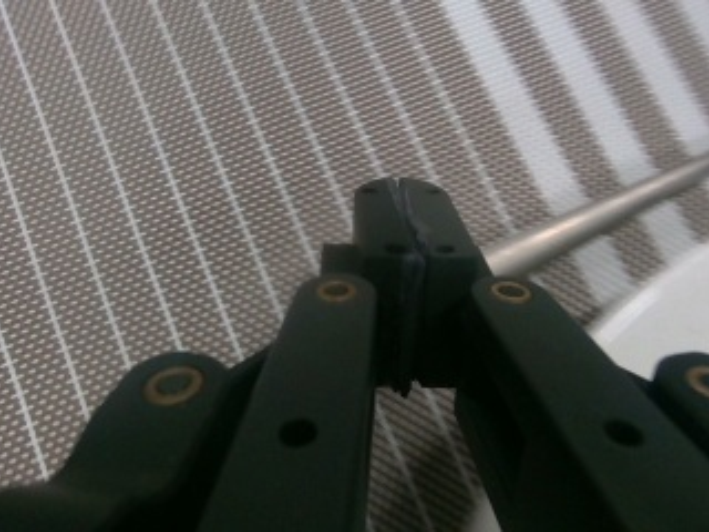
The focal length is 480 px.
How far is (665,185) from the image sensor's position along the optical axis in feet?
0.420

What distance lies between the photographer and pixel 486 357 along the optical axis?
73 millimetres

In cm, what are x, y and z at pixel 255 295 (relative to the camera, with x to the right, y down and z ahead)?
(-2.4, 0.7, 11.8)

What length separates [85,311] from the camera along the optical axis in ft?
0.382

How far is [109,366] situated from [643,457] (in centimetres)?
11.0

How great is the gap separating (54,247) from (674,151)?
0.165 metres

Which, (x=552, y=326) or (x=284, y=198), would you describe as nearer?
(x=552, y=326)

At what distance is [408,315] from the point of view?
0.087 m

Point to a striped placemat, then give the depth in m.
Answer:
(116, 167), 0.123 m

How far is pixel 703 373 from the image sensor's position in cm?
6.3

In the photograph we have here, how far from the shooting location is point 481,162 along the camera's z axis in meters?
0.127

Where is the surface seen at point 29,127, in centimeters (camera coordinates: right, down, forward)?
(-8.4, -3.6, 12.5)

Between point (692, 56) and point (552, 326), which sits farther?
point (692, 56)

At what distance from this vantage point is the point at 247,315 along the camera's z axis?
117 mm

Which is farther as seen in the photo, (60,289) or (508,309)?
(60,289)

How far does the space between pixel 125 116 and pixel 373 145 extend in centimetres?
6.5

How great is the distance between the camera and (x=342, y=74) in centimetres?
13.0

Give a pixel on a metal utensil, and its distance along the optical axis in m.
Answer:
(645, 200), 0.127 m
